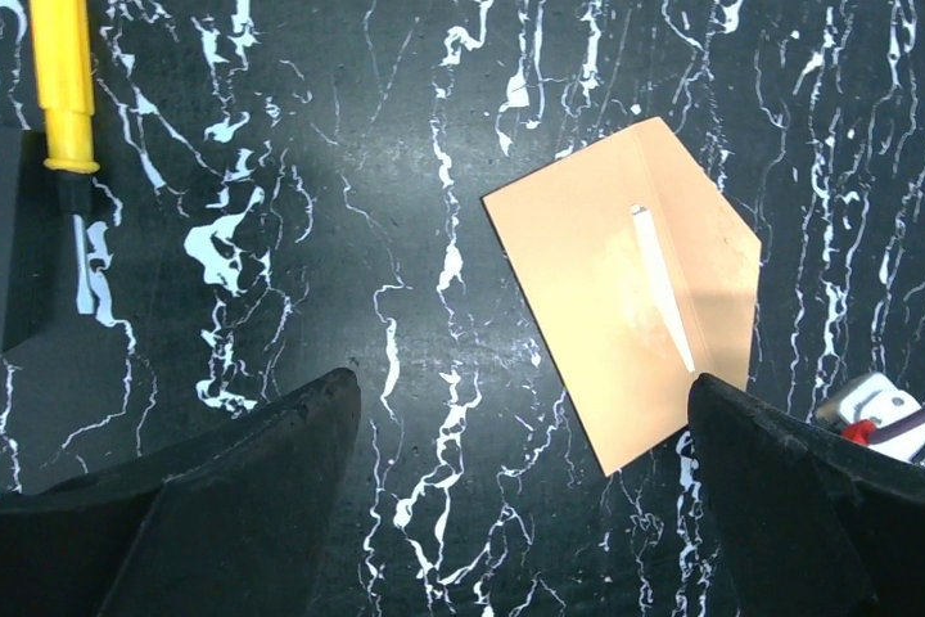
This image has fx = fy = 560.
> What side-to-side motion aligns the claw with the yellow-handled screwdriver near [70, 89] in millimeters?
200 mm left
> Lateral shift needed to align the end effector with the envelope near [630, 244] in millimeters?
68 mm right
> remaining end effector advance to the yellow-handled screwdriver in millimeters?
148 mm
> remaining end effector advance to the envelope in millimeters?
191 mm
